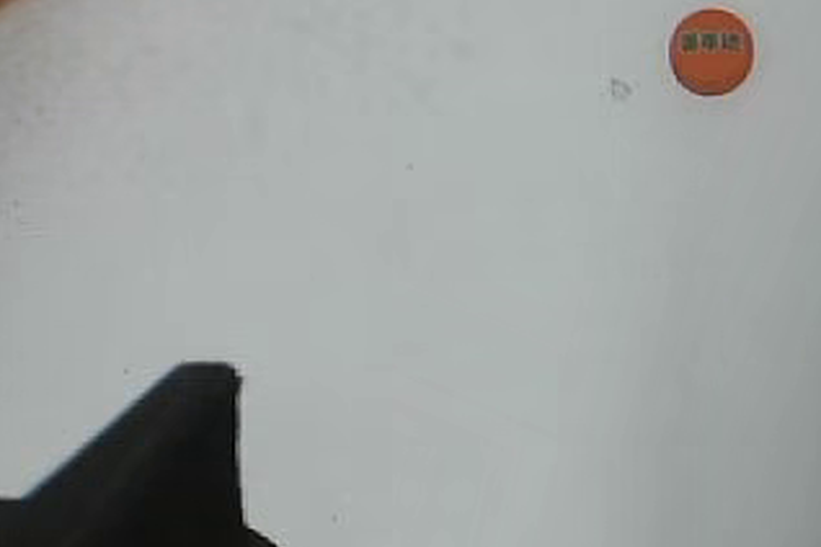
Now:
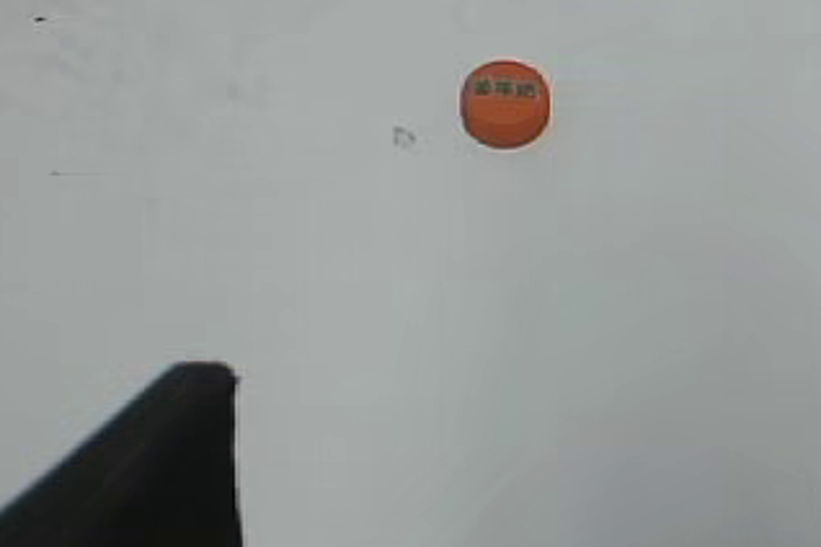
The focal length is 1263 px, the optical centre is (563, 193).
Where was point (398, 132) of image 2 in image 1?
[614, 84]
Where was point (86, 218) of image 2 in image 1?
[350, 185]
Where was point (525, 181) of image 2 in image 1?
[729, 136]
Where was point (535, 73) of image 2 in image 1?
[740, 22]
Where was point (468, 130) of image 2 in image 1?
[678, 79]
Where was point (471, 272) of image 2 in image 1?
[682, 228]
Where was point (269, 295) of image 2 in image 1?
[509, 256]
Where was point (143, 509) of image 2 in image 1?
on the gripper
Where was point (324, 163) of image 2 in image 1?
[546, 123]
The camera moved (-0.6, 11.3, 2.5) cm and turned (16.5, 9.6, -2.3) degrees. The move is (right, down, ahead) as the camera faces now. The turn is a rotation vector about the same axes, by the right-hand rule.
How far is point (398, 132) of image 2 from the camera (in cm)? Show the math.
Same point in image 1: (614, 84)
Lens distortion: small
Without the rotation = (614, 84) rotated by (-16.5, -9.6, 2.3) degrees = (396, 451)
Parallax in y = 451 - 132 = 319 px
Pixels from centre = 451 - 193 = 258 px
Depth = (focal length × move down - pixels from centre × move ahead) / parallax = (1263 × 11.3 - 258 × 2.5) / 319 = (14271.9 - 645) / 319 = 13626.9 / 319 = 42.7 cm
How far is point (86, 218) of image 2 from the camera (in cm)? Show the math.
Same point in image 1: (350, 185)
Lens distortion: small
Without the rotation = (350, 185) rotated by (-16.5, -9.6, 2.3) degrees = (101, 553)
Parallax in y = 553 - 218 = 335 px
Pixels from centre = 553 - 193 = 360 px
Depth = (focal length × move down - pixels from centre × move ahead) / parallax = (1263 × 11.3 - 360 × 2.5) / 335 = (14271.9 - 900) / 335 = 13371.9 / 335 = 39.9 cm
